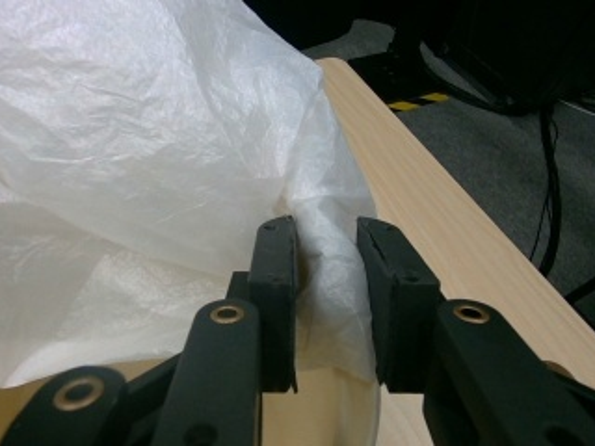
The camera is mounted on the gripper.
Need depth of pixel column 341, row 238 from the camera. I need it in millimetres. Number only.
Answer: 107
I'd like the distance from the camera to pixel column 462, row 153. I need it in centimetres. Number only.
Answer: 150.2
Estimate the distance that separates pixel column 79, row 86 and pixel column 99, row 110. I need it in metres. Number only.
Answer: 0.013
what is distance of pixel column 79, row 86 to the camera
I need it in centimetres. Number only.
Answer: 13.8
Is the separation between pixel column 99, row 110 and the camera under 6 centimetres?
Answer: No.
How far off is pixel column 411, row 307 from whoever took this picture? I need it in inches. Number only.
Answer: 3.1
